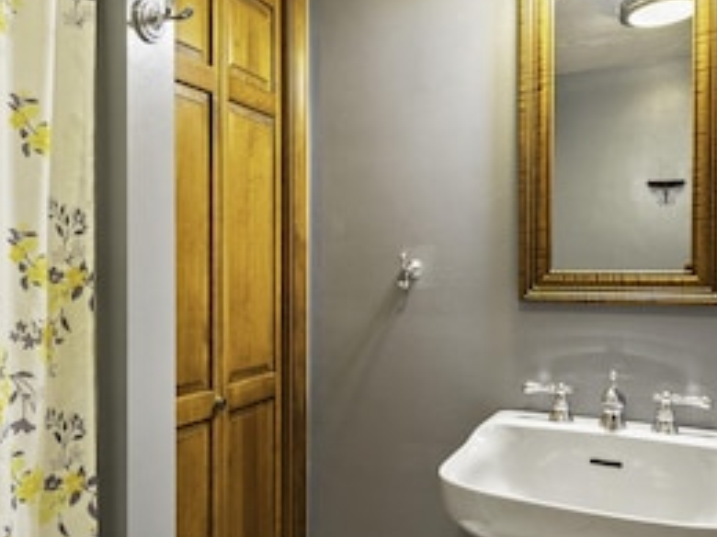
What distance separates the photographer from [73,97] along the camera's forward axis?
1.02 m

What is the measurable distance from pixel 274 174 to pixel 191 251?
466mm

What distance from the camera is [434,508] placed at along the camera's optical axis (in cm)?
194

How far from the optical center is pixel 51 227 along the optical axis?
101cm

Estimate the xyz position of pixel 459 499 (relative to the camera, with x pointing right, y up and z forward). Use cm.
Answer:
(19, -47, 141)

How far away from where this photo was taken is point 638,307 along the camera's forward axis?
5.68ft

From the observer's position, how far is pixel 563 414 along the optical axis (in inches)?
68.9

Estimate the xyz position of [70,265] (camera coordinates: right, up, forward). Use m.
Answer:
(-0.45, 0.00, 1.02)

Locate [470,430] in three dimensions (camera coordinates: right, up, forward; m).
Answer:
(0.29, -0.44, 1.89)

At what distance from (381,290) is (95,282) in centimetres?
105

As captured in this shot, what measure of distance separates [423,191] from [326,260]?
0.35 m

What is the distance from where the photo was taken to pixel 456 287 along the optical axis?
1.91 m

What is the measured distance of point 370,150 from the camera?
1997 millimetres

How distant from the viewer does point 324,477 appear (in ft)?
6.76

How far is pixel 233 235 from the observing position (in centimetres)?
177

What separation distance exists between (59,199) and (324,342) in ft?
3.76

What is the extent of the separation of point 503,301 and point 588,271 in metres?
0.22

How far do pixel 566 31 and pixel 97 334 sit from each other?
1367 millimetres
